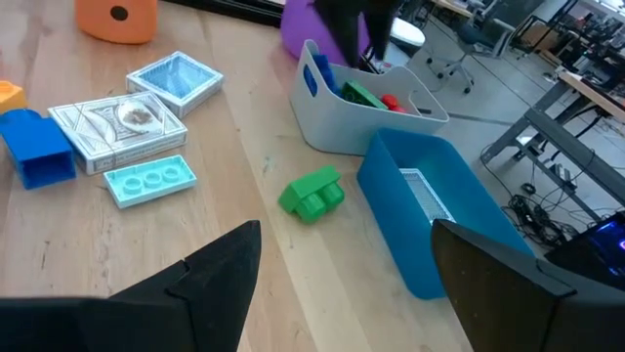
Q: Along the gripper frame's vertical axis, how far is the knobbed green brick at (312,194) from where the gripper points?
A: Shift 2.6 inches down.
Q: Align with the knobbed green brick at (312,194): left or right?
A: Left, no doubt.
